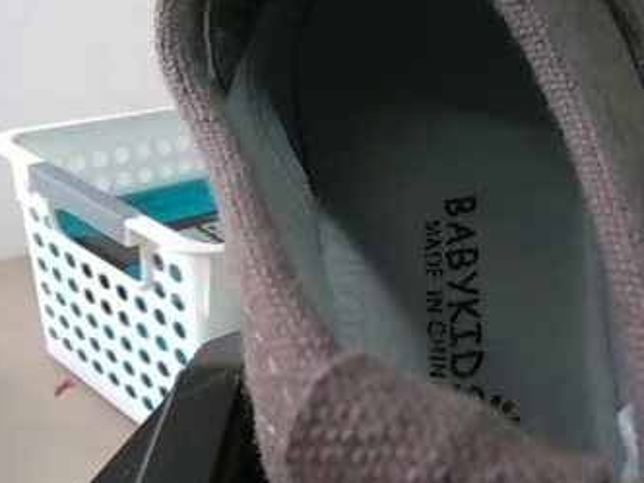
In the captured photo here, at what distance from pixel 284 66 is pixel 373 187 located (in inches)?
0.85

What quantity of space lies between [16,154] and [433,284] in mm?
309

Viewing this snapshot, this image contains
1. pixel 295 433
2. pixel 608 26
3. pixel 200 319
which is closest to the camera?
pixel 295 433

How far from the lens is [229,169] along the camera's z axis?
0.074 metres

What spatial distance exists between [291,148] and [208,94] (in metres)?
0.025

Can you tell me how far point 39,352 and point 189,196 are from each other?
130mm

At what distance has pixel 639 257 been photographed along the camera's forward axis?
0.059m

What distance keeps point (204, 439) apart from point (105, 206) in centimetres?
26.9

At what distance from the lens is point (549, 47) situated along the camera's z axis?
6.4 centimetres

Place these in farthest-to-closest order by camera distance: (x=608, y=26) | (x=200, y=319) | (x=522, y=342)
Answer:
(x=200, y=319), (x=522, y=342), (x=608, y=26)

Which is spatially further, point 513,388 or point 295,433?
point 513,388

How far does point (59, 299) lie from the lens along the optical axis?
1.318 feet

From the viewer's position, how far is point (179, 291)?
0.316 metres

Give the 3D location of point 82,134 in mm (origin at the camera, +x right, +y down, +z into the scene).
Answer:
(-124, -55, 418)

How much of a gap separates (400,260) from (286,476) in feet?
0.179

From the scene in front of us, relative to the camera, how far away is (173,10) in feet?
0.265

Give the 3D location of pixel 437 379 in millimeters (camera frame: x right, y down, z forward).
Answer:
(16, 20, 107)

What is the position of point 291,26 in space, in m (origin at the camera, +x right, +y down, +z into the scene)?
(-0.003, -0.027, 0.098)

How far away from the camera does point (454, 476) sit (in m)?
0.052

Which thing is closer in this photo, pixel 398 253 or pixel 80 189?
pixel 398 253

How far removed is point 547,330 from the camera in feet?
0.341

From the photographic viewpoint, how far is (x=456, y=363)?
0.108 m
